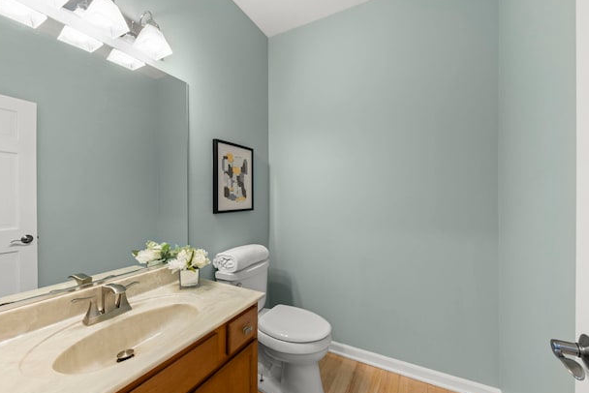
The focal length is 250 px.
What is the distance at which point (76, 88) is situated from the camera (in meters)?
0.98

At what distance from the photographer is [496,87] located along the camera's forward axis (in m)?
1.45

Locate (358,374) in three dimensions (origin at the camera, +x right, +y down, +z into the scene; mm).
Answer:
(448, 1234, 1714)

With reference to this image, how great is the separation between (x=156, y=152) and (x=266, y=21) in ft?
4.90

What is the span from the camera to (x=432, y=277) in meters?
1.62

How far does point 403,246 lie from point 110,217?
1691mm

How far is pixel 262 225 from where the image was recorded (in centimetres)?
212

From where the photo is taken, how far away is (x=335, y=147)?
1.91 meters

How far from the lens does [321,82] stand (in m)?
1.96

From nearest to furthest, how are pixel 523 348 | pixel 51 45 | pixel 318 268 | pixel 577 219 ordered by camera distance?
pixel 577 219, pixel 51 45, pixel 523 348, pixel 318 268

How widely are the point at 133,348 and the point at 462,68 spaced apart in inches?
87.3

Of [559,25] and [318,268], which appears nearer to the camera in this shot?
[559,25]

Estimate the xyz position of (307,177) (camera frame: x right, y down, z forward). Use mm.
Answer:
(109, -155, 2026)

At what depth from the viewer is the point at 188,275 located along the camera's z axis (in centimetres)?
124

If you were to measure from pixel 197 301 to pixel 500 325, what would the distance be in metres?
1.71

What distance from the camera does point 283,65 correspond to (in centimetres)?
213

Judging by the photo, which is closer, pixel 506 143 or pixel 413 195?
pixel 506 143

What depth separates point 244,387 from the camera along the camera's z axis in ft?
3.40

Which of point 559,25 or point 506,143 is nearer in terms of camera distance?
point 559,25

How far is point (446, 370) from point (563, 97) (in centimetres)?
166

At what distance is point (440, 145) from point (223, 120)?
1455 millimetres

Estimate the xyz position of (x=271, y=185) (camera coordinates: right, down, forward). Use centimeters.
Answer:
(-20, -10, 219)

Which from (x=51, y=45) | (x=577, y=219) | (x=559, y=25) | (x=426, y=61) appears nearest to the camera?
(x=577, y=219)
